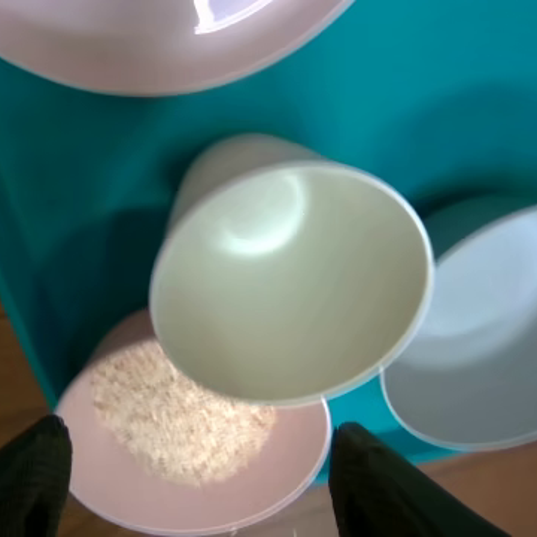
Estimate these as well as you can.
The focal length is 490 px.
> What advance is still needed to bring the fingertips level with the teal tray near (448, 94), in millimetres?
About 135 mm
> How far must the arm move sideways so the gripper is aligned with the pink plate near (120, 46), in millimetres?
29 mm left
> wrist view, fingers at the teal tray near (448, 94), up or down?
Up
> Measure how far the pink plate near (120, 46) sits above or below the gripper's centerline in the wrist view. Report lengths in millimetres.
68 mm up
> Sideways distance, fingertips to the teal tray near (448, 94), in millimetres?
100 mm right
